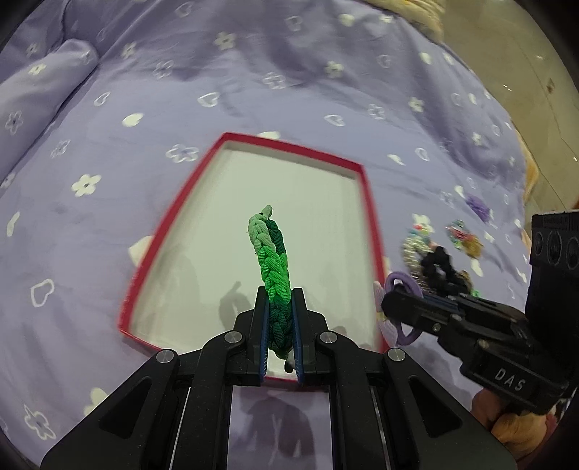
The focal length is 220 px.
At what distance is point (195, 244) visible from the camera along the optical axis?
0.21m

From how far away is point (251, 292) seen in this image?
0.629 feet

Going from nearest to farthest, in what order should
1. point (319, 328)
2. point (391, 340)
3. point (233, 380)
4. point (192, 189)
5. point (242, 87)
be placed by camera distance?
point (233, 380)
point (319, 328)
point (391, 340)
point (192, 189)
point (242, 87)

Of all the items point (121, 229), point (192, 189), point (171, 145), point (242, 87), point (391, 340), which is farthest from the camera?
point (242, 87)

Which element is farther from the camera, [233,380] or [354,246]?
[354,246]

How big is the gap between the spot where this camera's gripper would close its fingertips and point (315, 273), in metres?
0.09

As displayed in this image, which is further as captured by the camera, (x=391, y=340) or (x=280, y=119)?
(x=280, y=119)

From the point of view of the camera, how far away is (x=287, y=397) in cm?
13.8

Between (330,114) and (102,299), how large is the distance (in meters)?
0.47

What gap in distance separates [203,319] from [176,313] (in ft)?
0.08

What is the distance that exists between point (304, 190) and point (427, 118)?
1.553 feet

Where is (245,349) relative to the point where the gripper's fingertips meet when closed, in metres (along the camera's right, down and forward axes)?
(-0.013, 0.008, -0.053)

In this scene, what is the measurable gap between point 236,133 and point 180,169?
102 mm

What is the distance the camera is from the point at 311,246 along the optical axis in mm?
235

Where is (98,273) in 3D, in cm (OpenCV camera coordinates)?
(-17.1, 3.3, 15.9)

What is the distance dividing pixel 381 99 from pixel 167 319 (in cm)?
59.6

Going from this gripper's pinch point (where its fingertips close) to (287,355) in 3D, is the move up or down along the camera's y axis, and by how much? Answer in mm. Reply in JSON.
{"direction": "down", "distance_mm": 27}

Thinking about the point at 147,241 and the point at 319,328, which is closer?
the point at 319,328

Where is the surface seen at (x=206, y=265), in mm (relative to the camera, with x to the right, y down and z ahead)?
(-67, 26, 196)

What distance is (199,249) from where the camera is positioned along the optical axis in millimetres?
204

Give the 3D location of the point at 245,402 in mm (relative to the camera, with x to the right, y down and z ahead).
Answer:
(-25, 122, 132)

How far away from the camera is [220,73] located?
1.114 ft

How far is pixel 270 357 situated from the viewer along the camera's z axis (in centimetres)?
16.0

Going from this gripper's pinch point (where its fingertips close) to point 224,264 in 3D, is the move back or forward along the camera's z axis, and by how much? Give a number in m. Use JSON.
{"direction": "forward", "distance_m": 0.071}

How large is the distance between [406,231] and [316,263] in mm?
162

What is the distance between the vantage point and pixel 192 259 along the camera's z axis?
0.20 m

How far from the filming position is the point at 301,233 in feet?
0.80
